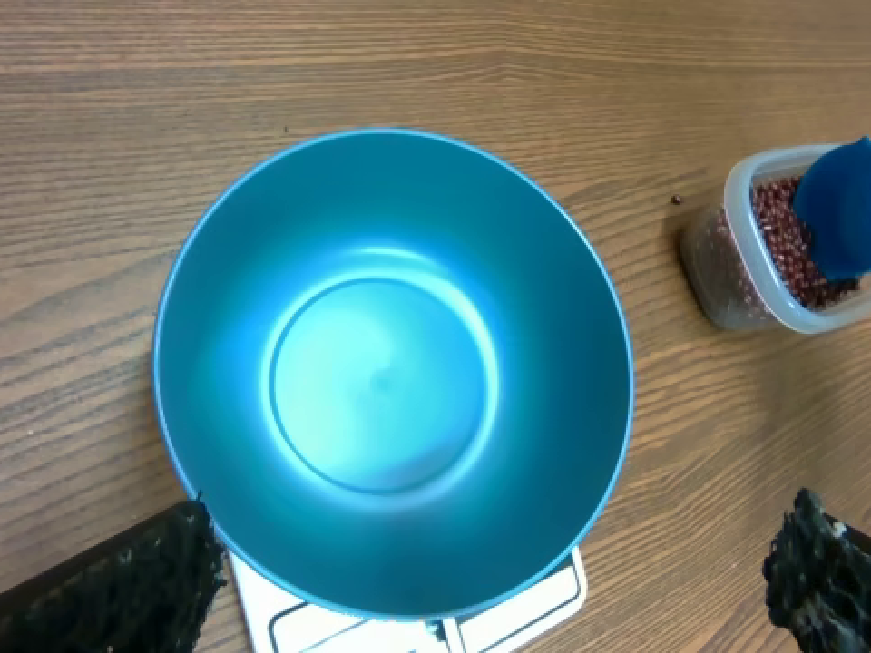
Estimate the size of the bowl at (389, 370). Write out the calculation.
Physical size ~ 16.4 cm
Edge pixels: (392, 129), (392, 617)
Size in the image = 617 - 129 = 488 px
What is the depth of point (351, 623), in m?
0.243
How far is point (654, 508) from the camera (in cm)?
35.0
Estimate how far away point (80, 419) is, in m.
0.235
